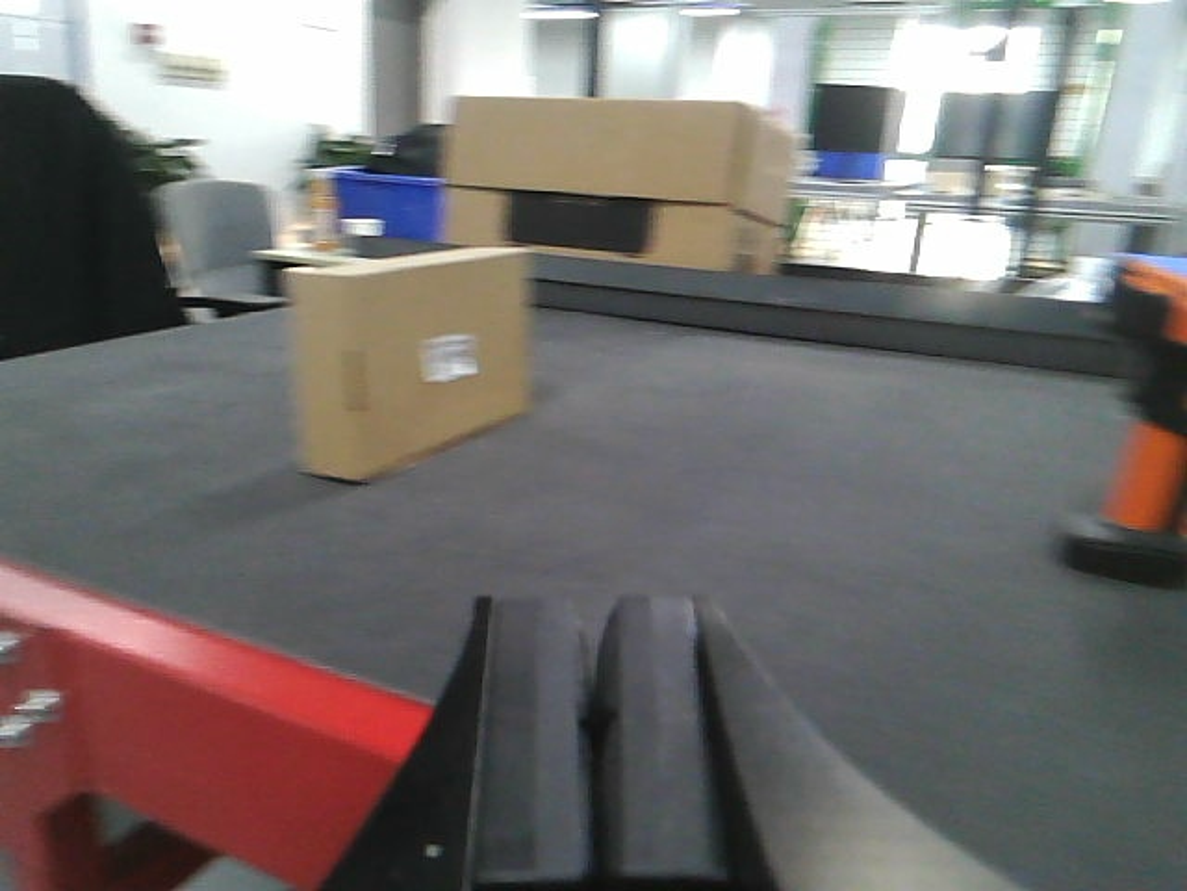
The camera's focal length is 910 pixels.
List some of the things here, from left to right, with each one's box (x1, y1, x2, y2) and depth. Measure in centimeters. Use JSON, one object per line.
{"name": "large brown cardboard box", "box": [284, 249, 530, 481], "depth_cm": 63.7}
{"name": "large brown cardboard box", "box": [445, 97, 794, 271], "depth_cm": 125.2}
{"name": "orange and black post", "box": [1065, 258, 1187, 585], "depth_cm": 52.7}

